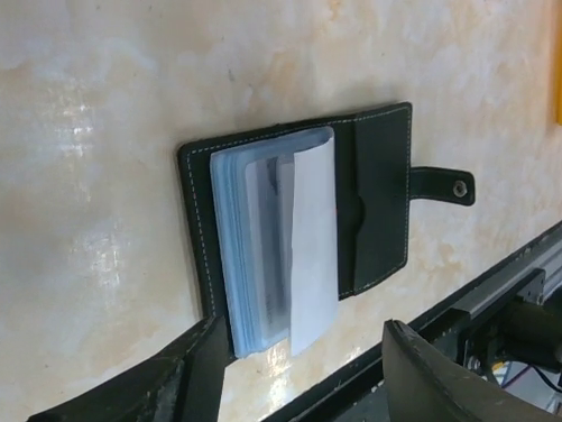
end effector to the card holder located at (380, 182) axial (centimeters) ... 13.2
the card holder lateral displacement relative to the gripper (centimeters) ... right by 4.5
